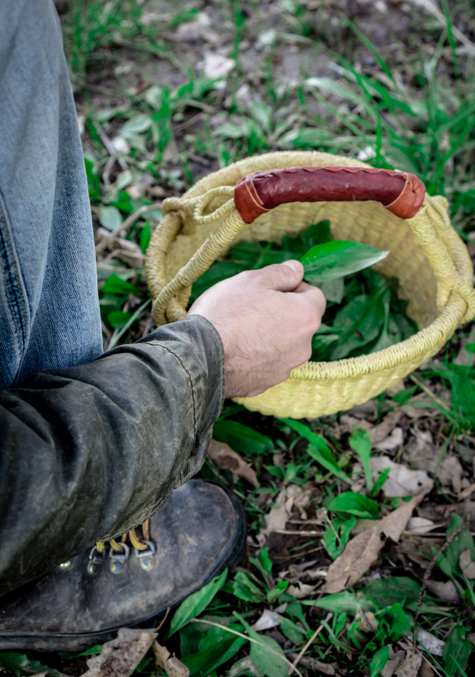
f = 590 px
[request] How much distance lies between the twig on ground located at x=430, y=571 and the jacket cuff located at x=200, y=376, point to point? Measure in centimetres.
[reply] 27.7 cm
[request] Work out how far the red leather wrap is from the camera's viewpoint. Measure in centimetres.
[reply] 45.5 cm
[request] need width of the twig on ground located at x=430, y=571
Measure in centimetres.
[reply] 0.6 cm
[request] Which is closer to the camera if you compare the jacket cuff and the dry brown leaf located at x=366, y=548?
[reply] The jacket cuff
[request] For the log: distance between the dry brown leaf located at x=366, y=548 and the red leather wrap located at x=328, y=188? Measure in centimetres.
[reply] 30.1 cm
